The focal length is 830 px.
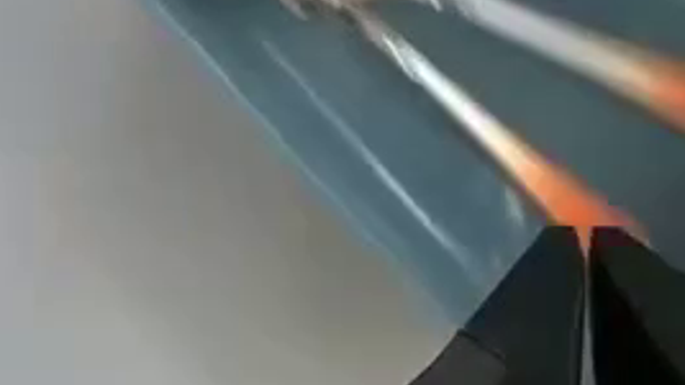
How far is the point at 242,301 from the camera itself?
25.4 centimetres

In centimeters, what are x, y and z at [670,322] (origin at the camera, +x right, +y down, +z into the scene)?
(3.0, 1.2, 7.4)

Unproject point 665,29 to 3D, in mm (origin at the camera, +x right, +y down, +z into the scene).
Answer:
(98, -50, 239)

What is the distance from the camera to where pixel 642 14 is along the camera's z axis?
0.240 meters

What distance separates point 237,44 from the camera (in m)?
0.250

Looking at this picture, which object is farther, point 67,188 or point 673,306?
point 67,188

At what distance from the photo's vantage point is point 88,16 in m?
0.258

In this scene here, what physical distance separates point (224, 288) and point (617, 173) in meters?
0.119

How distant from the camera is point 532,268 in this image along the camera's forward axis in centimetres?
8.9

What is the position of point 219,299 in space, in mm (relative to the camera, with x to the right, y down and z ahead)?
(-33, 30, 254)

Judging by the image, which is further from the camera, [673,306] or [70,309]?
[70,309]

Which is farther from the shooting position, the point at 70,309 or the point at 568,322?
the point at 70,309

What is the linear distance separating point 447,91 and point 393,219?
0.133 ft

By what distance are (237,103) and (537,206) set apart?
90mm

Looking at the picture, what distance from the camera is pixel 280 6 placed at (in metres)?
0.249

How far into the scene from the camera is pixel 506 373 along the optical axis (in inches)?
2.66

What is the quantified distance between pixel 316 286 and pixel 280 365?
0.024 metres

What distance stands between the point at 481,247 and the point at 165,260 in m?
0.090

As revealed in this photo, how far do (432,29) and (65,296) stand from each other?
0.128 m

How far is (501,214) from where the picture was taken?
245 millimetres

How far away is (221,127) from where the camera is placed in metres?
0.255
